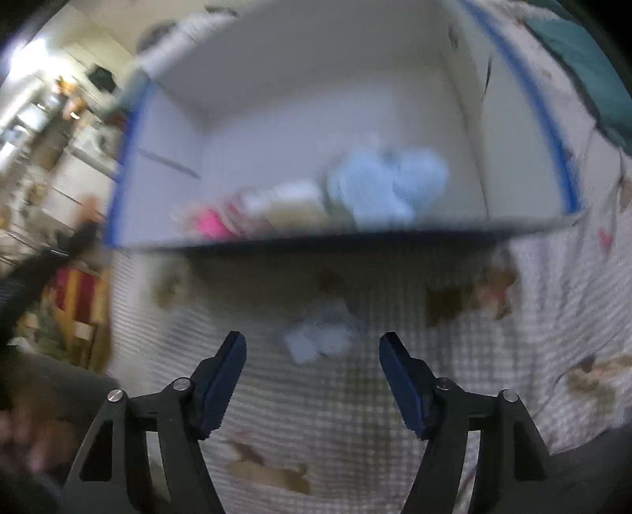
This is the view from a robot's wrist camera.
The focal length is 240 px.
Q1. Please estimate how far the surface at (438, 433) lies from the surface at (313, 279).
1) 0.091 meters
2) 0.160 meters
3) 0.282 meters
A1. 2)

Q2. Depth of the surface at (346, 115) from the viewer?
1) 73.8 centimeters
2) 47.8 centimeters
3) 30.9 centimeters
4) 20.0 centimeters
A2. 4)

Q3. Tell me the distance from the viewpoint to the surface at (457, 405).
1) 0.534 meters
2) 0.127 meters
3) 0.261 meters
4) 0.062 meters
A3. 4)

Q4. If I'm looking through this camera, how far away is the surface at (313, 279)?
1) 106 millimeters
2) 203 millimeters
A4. 2)

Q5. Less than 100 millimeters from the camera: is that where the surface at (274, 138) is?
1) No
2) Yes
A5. 1)

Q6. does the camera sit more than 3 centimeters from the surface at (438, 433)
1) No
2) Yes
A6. 2)

